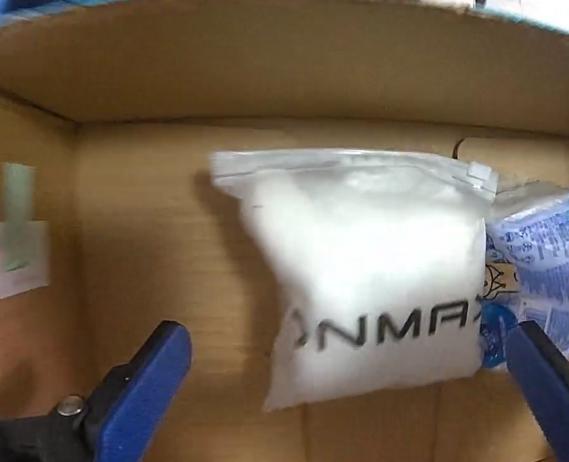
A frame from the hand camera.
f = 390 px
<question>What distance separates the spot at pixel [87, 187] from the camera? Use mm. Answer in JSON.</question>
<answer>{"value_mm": 214}</answer>
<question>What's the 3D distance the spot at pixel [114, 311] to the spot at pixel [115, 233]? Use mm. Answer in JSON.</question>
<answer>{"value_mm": 48}</answer>
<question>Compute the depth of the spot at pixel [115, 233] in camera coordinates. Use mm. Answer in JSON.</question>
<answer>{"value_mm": 218}</answer>
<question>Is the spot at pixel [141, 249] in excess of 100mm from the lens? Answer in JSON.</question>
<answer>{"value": true}</answer>
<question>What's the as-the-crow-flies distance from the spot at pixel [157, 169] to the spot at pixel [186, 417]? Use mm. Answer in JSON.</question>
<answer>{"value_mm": 157}</answer>
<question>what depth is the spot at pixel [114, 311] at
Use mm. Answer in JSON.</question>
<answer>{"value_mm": 222}</answer>
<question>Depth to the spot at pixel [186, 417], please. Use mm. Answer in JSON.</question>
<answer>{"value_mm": 227}</answer>
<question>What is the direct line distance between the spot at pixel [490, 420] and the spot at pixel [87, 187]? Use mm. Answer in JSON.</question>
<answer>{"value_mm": 317}</answer>
